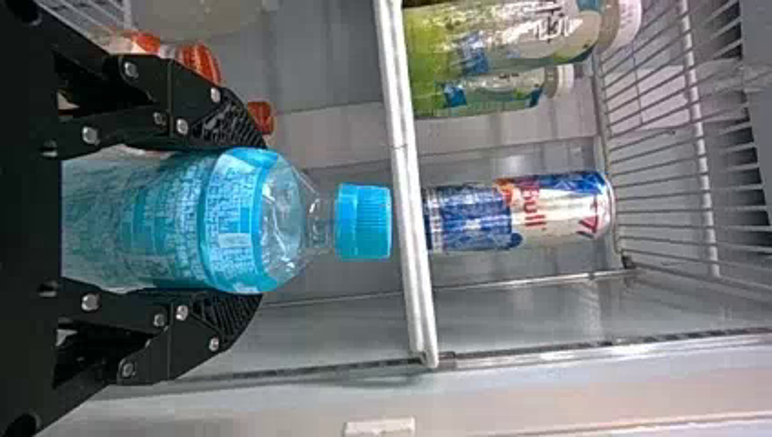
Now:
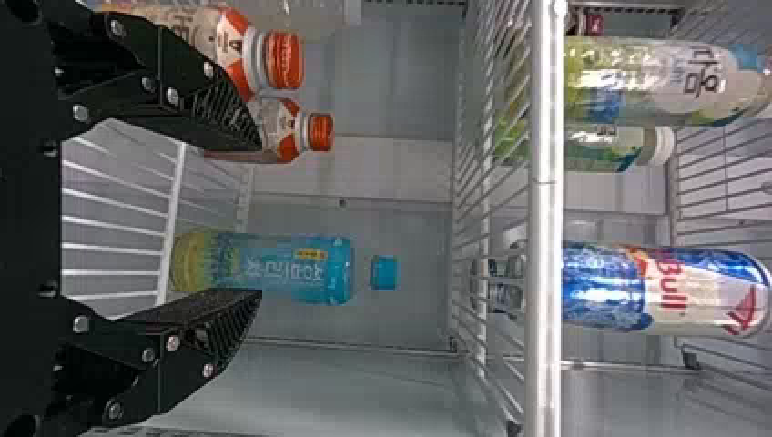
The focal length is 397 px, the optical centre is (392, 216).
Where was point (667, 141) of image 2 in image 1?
[567, 73]
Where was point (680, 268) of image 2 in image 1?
[539, 192]
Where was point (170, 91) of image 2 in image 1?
moved
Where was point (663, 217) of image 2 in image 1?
[597, 137]
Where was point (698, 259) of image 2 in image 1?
[555, 182]
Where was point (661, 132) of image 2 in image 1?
[561, 67]
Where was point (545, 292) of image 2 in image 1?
[410, 230]
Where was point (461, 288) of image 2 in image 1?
hidden
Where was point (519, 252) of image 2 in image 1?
hidden
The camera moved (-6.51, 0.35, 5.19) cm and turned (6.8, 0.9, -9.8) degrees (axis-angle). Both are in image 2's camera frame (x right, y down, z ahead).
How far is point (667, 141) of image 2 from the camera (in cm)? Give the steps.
Same point in image 1: (567, 73)
Lens distortion: small
With the camera's turn undone = (567, 73) rotated by (-6.8, -0.9, 9.8) degrees = (572, 155)
Parallax in x = 572 − 667 = -95 px
Pixels from centre = 572 − 392 = 180 px
Depth = (focal length × move right − pixels from centre × move ahead) / parallax = (397 × (-6.51) − 180 × 5.19) / (-95) = (-2584.47 − 934.2) / (-95) = -3518.67 / (-95) = 37.0 cm
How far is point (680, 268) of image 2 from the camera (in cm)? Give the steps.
Same point in image 1: (539, 192)
Lens distortion: small
With the camera's turn undone = (539, 192) rotated by (-6.8, -0.9, 9.8) degrees = (530, 264)
Parallax in x = 530 − 680 = -150 px
Pixels from centre = 530 − 392 = 138 px
Depth = (focal length × move right − pixels from centre × move ahead) / parallax = (397 × (-6.51) − 138 × 5.19) / (-150) = (-2584.47 − 716.22) / (-150) = -3300.69 / (-150) = 22.0 cm
